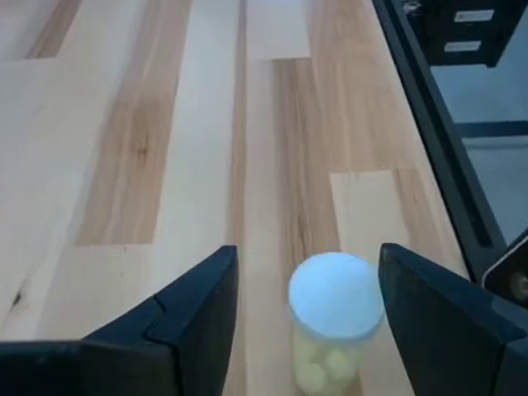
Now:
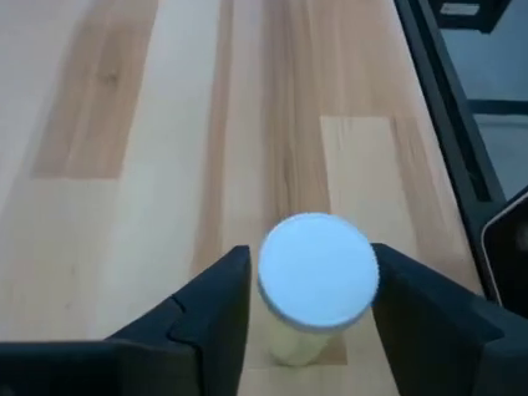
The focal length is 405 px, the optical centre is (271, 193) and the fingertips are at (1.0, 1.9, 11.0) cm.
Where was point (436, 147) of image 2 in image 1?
[437, 193]
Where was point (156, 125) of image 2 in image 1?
[183, 191]
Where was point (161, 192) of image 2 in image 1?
[190, 253]
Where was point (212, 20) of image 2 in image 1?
[228, 90]
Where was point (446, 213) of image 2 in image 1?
[450, 258]
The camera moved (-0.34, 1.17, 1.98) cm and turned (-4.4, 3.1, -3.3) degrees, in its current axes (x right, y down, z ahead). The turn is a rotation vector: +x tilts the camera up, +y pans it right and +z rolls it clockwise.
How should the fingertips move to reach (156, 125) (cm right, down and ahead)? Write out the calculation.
Match in image 1: (183, 191)
Lens distortion: small
Without the rotation = (183, 191) rotated by (4.4, -3.1, 3.3) degrees = (161, 154)
Shift in y = 154 - 125 = 29 px
Pixels from centre = 154 - 193 = -39 px
Depth = (focal length * move down - pixels from centre * move ahead) / shift = (405 * 1.17 - (-39) * 1.98) / 29 = (473.85 - (-77.22)) / 29 = 551.07 / 29 = 19.0 cm
Right of the camera = (x - centre x) * depth / focal length = (156 - 271) * 19.0 / 405 = -5.4 cm
Down from the camera = (y - centre y) * depth / focal length = (125 - 193) * 19.0 / 405 = -3.2 cm
From the fingertips = (right, down, depth) - fingertips = (-5.4, -3.2, 19.0) - (1.0, 1.9, 11.0) = (-6.4, -5.1, 8.0) cm
Between the fingers? no
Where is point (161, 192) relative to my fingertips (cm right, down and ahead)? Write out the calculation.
Match in image 1: (190, 253)
Lens distortion: small
Without the rotation = (190, 253) rotated by (4.4, -3.1, 3.3) degrees = (165, 217)
Shift in y = 217 - 192 = 25 px
Pixels from centre = 217 - 193 = 24 px
Depth = (focal length * move down - pixels from centre * move ahead) / shift = (405 * 1.17 - 24 * 1.98) / 25 = (473.85 - 47.52) / 25 = 426.33 / 25 = 17.1 cm
Right of the camera = (x - centre x) * depth / focal length = (161 - 271) * 17.1 / 405 = -4.6 cm
Down from the camera = (y - centre y) * depth / focal length = (192 - 193) * 17.1 / 405 = 0.0 cm
From the fingertips = (right, down, depth) - fingertips = (-4.6, 0.0, 17.1) - (1.0, 1.9, 11.0) = (-5.6, -1.9, 6.1) cm
Between the fingers? no
